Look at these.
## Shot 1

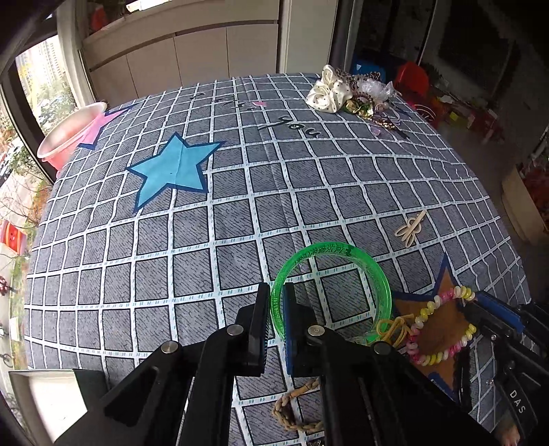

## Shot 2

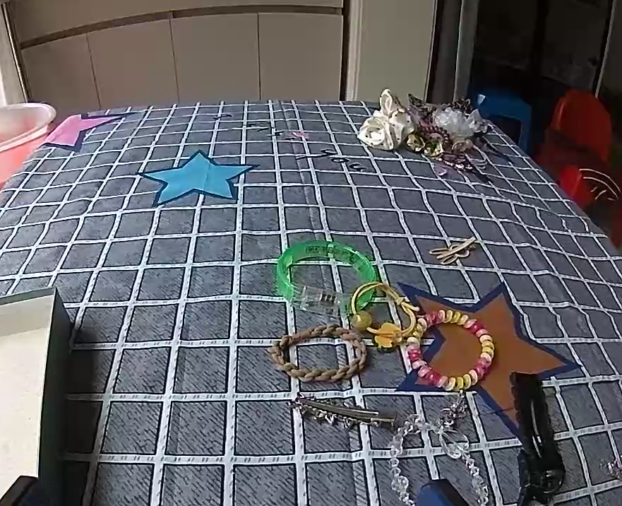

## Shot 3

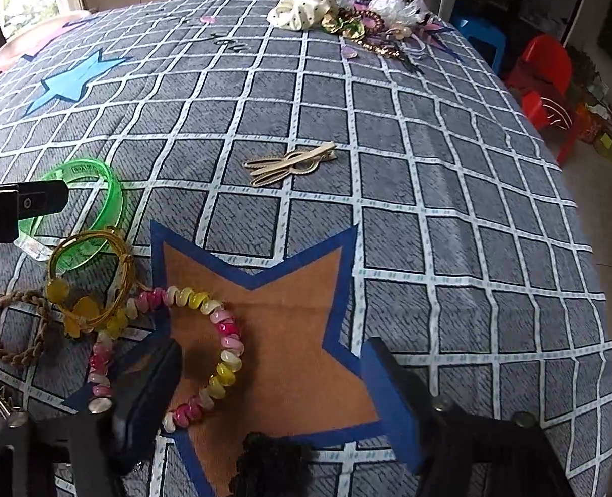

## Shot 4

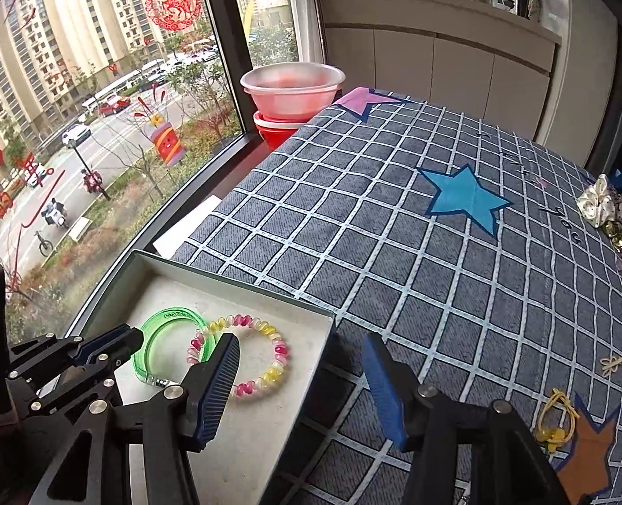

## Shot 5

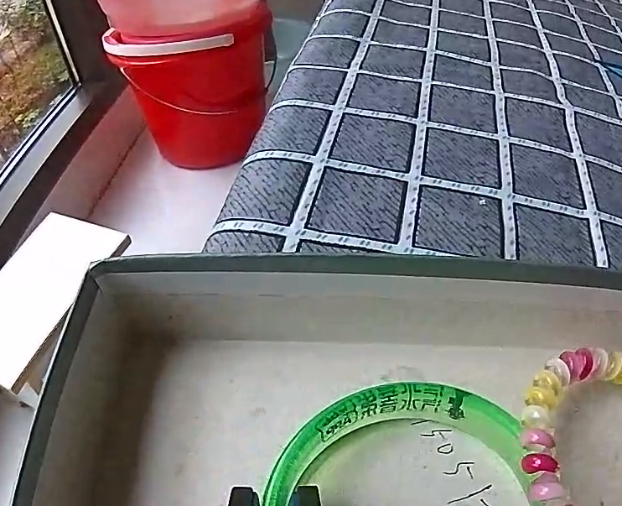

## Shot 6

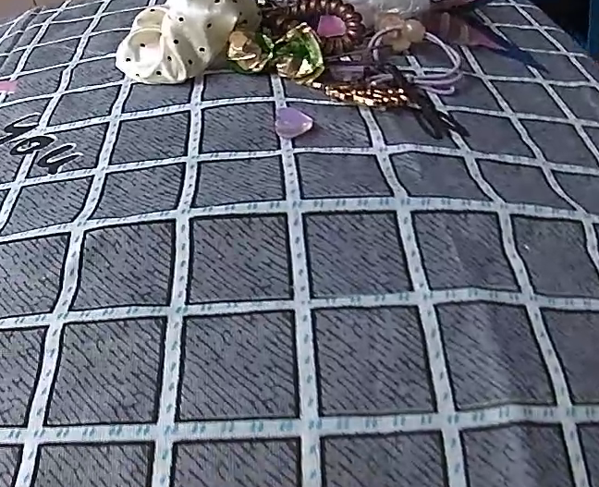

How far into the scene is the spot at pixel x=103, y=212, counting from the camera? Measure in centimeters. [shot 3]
The camera is 13.8cm from the spot at pixel x=103, y=212.
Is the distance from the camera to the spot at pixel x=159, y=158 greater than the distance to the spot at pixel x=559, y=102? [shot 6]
no
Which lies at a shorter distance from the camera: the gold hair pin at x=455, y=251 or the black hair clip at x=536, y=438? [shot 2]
The black hair clip is nearer the lens.
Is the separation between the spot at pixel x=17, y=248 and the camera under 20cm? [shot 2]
no
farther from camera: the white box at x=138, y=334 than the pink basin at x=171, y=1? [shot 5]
no
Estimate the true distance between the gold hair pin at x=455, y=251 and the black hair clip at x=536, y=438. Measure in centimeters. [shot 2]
It's about 19.0cm.
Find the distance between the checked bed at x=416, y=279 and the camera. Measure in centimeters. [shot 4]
It's 22.1cm away.
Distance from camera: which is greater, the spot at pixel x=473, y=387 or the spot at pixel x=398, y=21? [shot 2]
The spot at pixel x=398, y=21 is farther.
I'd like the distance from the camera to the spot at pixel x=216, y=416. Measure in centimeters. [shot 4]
That's 7.3cm.
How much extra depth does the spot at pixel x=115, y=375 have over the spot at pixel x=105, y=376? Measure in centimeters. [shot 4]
Roughly 6.3cm.
